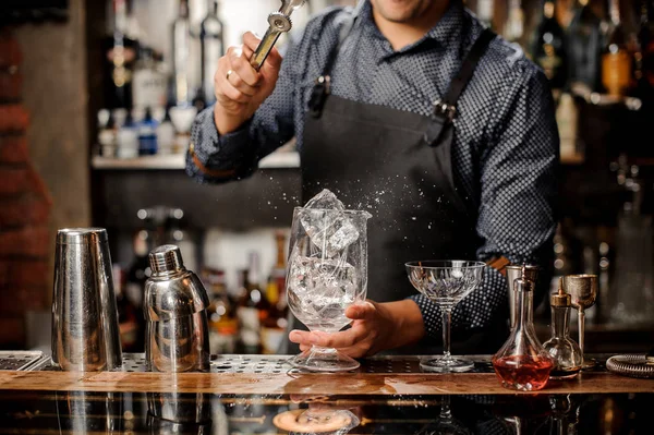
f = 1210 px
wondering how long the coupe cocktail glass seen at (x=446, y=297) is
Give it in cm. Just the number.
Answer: 13.8
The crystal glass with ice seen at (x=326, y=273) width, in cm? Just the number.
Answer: 9.6
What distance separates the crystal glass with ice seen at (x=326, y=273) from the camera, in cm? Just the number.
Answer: 151.4
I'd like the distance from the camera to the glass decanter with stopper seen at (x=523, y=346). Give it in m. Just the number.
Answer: 1.455
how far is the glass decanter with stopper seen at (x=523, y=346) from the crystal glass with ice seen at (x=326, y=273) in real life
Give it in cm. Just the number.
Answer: 25.9
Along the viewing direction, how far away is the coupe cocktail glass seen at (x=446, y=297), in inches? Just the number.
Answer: 60.2
